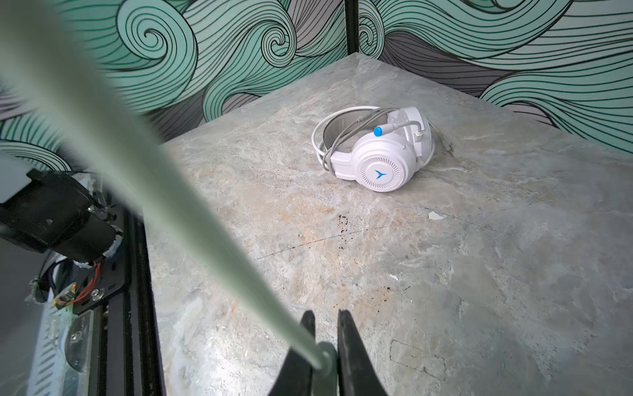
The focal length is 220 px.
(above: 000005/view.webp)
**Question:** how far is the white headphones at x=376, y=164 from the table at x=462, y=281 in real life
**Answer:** Measured point to point, the table at x=462, y=281 and the white headphones at x=376, y=164 are 17.7cm apart.

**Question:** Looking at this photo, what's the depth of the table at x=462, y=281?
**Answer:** The camera depth at the table at x=462, y=281 is 27.8cm.

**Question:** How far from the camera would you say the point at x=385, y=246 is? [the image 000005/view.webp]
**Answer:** In camera coordinates, the point at x=385, y=246 has a depth of 32.0cm.

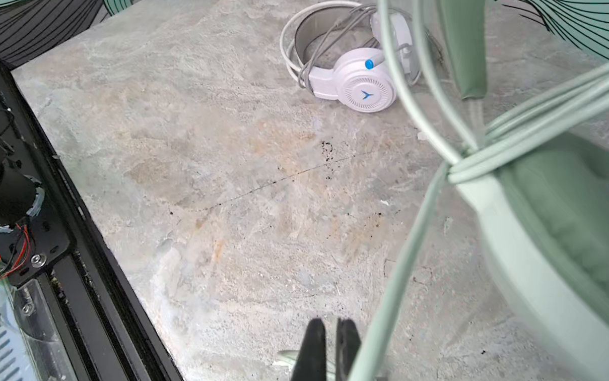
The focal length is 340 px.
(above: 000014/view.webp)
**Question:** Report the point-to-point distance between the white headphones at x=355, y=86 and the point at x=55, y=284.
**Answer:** Measured in 3D, the distance from the white headphones at x=355, y=86 to the point at x=55, y=284 is 43.2cm.

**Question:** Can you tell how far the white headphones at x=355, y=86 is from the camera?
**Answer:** The white headphones at x=355, y=86 are at a depth of 43.6cm.

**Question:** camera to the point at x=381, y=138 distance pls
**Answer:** From the lens, the point at x=381, y=138 is about 47.6cm away.

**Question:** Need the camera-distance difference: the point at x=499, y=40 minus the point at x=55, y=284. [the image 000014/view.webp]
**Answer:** The point at x=499, y=40 is farther from the camera than the point at x=55, y=284 by 7.7cm.

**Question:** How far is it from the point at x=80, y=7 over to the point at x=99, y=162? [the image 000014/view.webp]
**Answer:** Going straight from the point at x=80, y=7 to the point at x=99, y=162 covers 34.0cm.

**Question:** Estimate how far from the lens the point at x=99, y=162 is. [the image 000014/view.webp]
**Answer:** The photo places the point at x=99, y=162 at a depth of 50.5cm.

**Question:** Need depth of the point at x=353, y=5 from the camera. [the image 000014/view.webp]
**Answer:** The point at x=353, y=5 is at a depth of 52.9cm.

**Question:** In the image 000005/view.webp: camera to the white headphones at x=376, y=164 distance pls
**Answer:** The z-distance from the camera to the white headphones at x=376, y=164 is 32.4cm.

